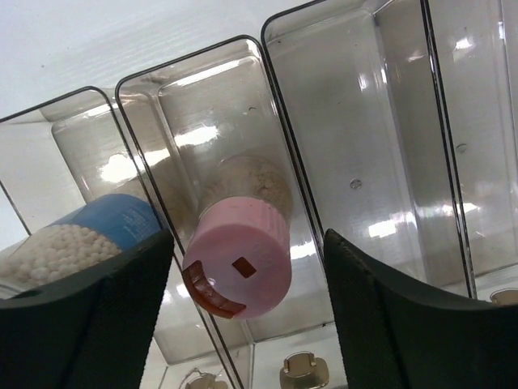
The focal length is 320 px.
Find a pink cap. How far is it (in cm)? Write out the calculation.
Location: (236, 273)
Opposite edges: (236, 197), (236, 317)
Span in the image = 317 - 197 = 120 px
True span ~ 5.3 cm
Distance = focal length * true span / span in the image = 320 * 5.3 / 120 = 14.1 cm
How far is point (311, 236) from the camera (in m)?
0.248
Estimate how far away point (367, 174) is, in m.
0.233
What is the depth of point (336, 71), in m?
0.213
